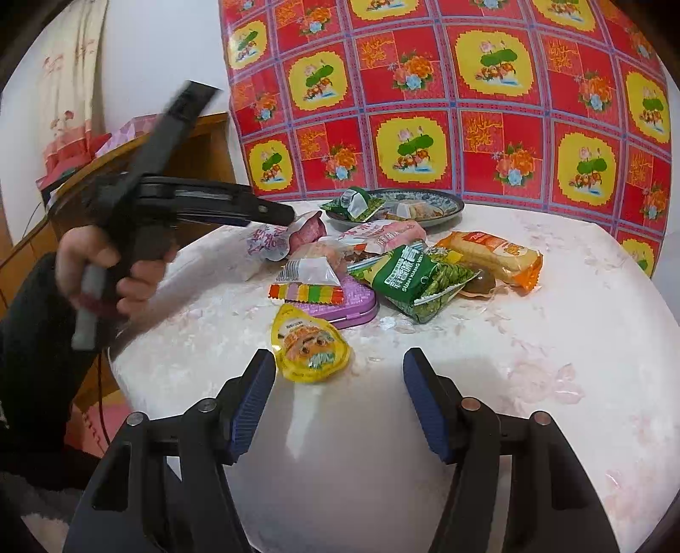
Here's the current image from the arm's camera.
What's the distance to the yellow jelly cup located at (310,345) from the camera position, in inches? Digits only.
4.9
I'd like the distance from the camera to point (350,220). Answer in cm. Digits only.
28.1
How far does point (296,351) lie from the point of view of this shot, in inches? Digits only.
4.9
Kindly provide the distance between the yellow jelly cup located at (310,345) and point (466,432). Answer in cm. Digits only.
8.2
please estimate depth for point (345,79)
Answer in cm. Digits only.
33.4
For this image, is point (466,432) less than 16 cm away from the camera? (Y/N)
Y
